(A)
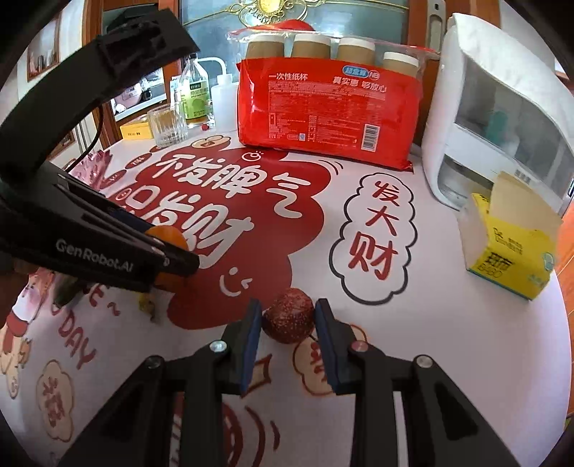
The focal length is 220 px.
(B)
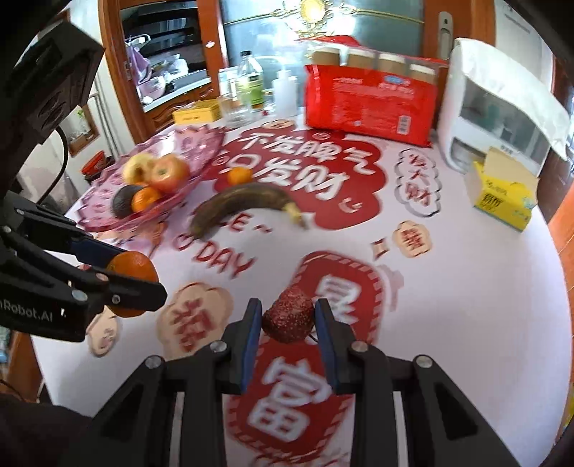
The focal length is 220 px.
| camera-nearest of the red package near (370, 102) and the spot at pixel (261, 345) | spot at pixel (261, 345) |
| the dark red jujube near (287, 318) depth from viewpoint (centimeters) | 11.2 |
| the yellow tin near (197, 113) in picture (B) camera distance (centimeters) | 53.2 |
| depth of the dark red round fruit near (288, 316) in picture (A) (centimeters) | 11.2 |
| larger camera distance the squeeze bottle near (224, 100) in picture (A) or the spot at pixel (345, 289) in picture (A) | squeeze bottle near (224, 100) in picture (A) |
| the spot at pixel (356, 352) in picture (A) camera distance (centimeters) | 7.2 |
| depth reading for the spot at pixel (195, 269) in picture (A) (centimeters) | 14.9 |
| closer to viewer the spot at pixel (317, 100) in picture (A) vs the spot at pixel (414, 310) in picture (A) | spot at pixel (414, 310) in picture (A) |
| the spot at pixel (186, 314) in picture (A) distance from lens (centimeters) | 15.0 |
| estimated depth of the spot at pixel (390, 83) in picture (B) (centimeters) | 30.5 |
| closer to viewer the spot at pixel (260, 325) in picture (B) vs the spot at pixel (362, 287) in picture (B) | spot at pixel (260, 325) in picture (B) |
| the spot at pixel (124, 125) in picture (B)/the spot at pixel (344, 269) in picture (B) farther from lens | spot at pixel (124, 125) in picture (B) |
